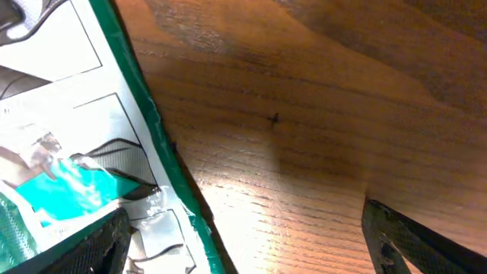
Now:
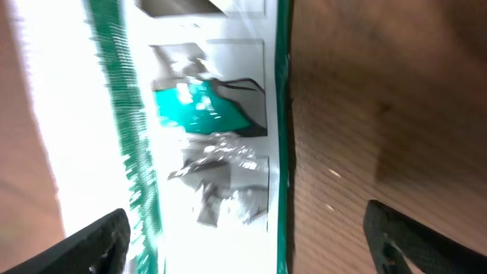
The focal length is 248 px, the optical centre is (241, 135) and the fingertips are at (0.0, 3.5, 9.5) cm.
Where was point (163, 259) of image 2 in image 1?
out of view
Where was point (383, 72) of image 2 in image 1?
[255, 84]
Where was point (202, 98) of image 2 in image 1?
[71, 177]
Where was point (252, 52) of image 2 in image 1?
[105, 108]
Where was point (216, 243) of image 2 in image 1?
out of view
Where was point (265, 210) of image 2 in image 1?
[194, 267]
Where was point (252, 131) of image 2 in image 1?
[144, 190]
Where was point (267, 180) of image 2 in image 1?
[181, 236]
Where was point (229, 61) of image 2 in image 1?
[84, 128]
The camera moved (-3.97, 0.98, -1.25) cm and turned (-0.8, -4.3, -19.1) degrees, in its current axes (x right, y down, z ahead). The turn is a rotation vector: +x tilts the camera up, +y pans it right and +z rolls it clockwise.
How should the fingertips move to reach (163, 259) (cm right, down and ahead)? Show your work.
Same point in image 1: out of view, so can't triangulate
Depth ≈ 13.7 cm
Right of the camera = (x - centre x) · depth / focal length = (163 - 241) · 13.7 / 248 = -4.3 cm
Down from the camera = (y - centre y) · depth / focal length = (259 - 135) · 13.7 / 248 = 6.8 cm
From the fingertips = (right, down, depth) - fingertips = (-4.3, 6.8, 13.7) - (0.0, 3.5, 9.5) = (-4.3, 3.3, 4.2) cm
Would the fingertips close on that exact spot? no
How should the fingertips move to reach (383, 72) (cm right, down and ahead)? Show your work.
Same point in image 1: (255, 84)
Lens distortion: small
Without the rotation = (255, 84) rotated by (0.8, 4.3, 19.1) degrees = (290, 91)
Shift in x = 290 - 383 = -93 px
Pixels from centre = 290 - 241 = 49 px
Depth = (focal length · move right - pixels from centre · move ahead) / shift = (248 · (-3.97) - 49 · (-1.25)) / (-93) = (-984.56 - (-61.25)) / (-93) = -923.31 / (-93) = 9.9 cm
Right of the camera = (x - centre x) · depth / focal length = (383 - 241) · 9.9 / 248 = 5.7 cm
Down from the camera = (y - centre y) · depth / focal length = (72 - 135) · 9.9 / 248 = -2.5 cm
From the fingertips = (right, down, depth) - fingertips = (5.7, -2.5, 9.9) - (0.0, 3.5, 9.5) = (5.7, -6.0, 0.4) cm
Would the fingertips close on that exact spot? no
